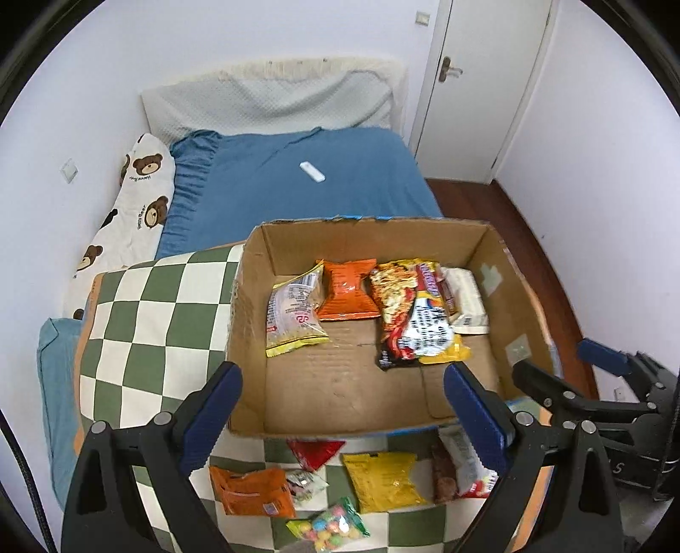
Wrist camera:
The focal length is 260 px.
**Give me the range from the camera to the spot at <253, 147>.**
1.165 meters

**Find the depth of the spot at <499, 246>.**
0.318 meters

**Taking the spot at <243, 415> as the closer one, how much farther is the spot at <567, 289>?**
1.079 meters

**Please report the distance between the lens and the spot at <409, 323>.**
0.316 meters

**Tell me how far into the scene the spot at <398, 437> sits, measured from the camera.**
0.274 meters

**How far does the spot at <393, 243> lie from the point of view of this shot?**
0.357 meters

